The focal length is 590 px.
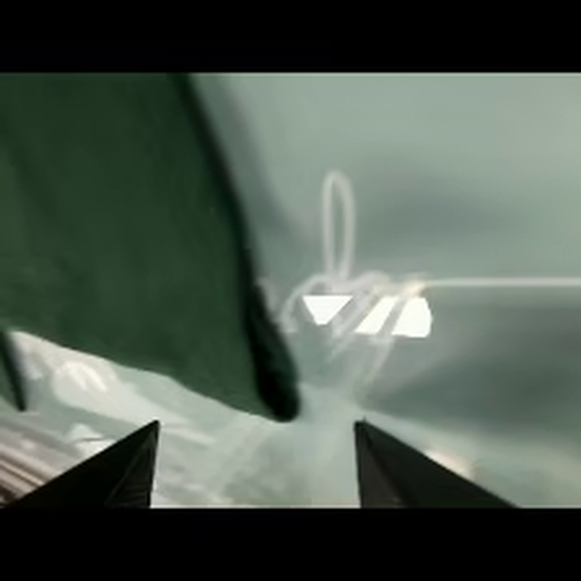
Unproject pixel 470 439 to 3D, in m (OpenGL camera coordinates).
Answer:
(0.056, -0.030, -0.151)

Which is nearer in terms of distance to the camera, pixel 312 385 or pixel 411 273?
pixel 411 273

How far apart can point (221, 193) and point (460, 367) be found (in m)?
0.07

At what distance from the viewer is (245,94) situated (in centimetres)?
12.8

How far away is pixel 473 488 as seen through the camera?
0.14 m

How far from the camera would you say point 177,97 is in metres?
0.14

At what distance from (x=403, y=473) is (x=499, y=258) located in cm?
6.6

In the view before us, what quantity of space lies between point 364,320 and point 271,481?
0.11 meters

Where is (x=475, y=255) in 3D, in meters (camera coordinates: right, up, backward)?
(0.044, 0.013, -0.117)

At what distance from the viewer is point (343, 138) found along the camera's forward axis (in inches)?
4.69

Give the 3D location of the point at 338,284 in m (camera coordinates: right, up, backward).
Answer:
(0.021, 0.010, -0.148)

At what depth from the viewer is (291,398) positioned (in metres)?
0.19

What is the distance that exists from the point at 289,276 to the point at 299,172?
33 mm

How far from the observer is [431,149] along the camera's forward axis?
10.8 cm

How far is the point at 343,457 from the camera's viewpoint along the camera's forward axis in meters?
0.19

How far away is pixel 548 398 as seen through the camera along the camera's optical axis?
0.422 feet

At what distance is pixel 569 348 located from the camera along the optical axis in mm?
118

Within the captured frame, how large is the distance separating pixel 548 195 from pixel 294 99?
0.05m

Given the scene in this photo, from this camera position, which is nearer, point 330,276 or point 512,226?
point 512,226

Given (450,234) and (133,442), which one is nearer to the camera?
(450,234)
